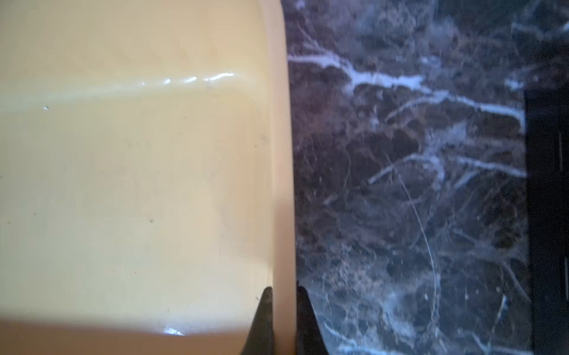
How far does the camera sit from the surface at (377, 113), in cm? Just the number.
16.2
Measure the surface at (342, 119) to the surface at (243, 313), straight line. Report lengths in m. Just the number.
0.154
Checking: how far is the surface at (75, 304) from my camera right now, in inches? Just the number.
6.0
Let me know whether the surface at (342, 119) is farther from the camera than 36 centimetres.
No.
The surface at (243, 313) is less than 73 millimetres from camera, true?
No.
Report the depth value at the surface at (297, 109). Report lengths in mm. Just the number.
166
